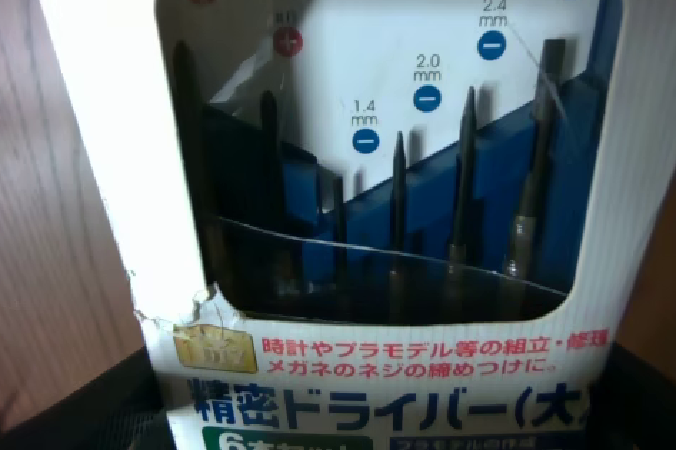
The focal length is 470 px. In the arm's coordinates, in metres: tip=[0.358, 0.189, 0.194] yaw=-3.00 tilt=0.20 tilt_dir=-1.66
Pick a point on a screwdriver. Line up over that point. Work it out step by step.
Screwdriver: pixel (469, 119)
Going straight down, the gripper lands at: (376, 361)
Offset right in the picture ≈ 0.014 m
Offset up in the picture ≈ 0.050 m
Picture right, in the arm's axes = (cos(yaw), sin(yaw)) = (cos(-3.00), sin(-3.00)) = (-0.990, -0.141)
Picture up, in the arm's axes = (-sin(yaw), cos(yaw)) = (0.141, -0.990)
Move = offset right × picture right + offset up × picture up = 0.014 × (-0.990, -0.141) + 0.050 × (0.141, -0.990) = (-0.007, -0.051) m
New position = tip + move = (0.358, 0.189) + (-0.007, -0.051) = (0.351, 0.138) m
Length of the move = √((-0.007)² + (-0.051)²) = 0.051 m
Lined up already (within 0.02 m)? 0.051 ≥ 0.02, so no
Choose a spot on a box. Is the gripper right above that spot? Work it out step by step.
Box: pixel (430, 349)
Going straight down, the gripper lands at: (376, 361)
Offset right in the picture ≈ 0.007 m
Offset up in the picture ≈ 0.016 m
Picture right, in the arm's axes = (cos(yaw), sin(yaw)) = (cos(-3.00), sin(-3.00)) = (-0.990, -0.141)
Picture up, in the arm's axes = (-sin(yaw), cos(yaw)) = (0.141, -0.990)
Move = offset right × picture right + offset up × picture up = 0.007 × (-0.990, -0.141) + 0.016 × (0.141, -0.990) = (-0.005, -0.017) m
New position = tip + move = (0.358, 0.189) + (-0.005, -0.017) = (0.353, 0.172) m
Length of the move = √((-0.005)² + (-0.017)²) = 0.018 m
Lined up (within 0.02 m)? 0.018 < 0.02, so yes
